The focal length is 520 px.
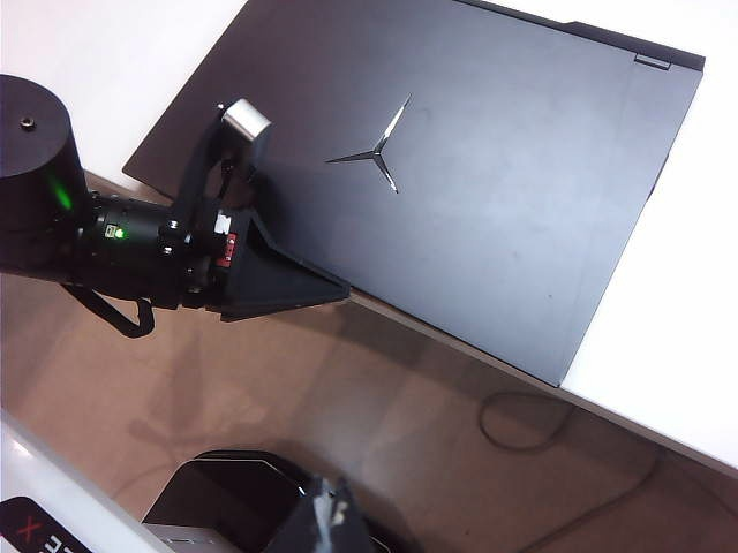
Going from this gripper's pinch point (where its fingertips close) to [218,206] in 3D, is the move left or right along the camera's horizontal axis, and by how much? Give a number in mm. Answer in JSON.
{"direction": "left", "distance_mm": 80}

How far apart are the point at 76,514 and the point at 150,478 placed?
2.860 ft

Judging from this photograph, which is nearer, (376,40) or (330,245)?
(330,245)

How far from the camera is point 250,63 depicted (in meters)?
0.437

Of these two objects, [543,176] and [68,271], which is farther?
[543,176]

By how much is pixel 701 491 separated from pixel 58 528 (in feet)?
3.375

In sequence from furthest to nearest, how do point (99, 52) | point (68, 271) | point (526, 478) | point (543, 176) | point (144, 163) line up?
point (526, 478) → point (99, 52) → point (144, 163) → point (543, 176) → point (68, 271)

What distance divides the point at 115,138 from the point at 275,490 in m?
0.726

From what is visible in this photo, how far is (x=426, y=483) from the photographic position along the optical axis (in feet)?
3.373

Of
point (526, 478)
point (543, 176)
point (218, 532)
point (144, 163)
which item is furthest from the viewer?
point (526, 478)

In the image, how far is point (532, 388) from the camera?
1.059 meters

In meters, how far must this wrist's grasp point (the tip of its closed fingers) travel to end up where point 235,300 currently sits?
0.221

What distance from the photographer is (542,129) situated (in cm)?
37.2

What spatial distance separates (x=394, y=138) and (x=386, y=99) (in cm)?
3.7

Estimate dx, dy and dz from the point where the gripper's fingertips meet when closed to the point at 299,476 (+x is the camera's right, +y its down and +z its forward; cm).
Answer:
(-14.0, 35.5, 92.8)

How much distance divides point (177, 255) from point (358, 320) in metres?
0.880

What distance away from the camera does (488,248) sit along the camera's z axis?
1.133 ft

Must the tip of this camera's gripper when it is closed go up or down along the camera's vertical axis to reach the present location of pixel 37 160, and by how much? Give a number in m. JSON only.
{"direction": "up", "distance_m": 0.088}

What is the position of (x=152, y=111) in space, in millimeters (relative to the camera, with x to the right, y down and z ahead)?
(-195, -144, 462)

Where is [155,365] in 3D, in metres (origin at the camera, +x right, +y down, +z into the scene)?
(-0.507, 0.209, 1.212)

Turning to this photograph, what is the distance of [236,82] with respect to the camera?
16.99 inches

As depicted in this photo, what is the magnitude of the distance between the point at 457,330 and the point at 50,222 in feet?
0.757

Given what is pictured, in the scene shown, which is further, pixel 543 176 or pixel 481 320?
pixel 543 176

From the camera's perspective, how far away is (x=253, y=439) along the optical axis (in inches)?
43.77

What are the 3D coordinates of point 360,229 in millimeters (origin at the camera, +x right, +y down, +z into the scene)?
(-11, -31, 365)

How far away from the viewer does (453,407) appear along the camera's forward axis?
1069mm

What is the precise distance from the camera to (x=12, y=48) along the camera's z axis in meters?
0.521
